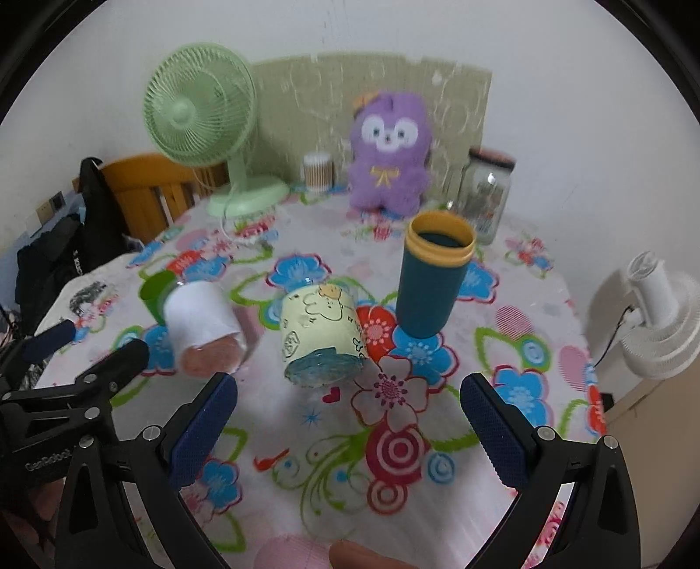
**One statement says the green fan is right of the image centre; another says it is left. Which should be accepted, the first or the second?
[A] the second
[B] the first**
A

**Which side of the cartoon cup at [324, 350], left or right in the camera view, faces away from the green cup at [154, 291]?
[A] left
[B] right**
B

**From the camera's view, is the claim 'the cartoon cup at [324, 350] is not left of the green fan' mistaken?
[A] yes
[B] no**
B

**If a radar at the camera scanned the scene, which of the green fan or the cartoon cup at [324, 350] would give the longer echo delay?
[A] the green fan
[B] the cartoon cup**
A

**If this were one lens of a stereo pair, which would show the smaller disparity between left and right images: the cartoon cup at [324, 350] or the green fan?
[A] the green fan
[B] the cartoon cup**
A

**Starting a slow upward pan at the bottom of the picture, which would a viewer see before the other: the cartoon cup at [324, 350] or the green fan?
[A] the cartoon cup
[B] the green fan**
A

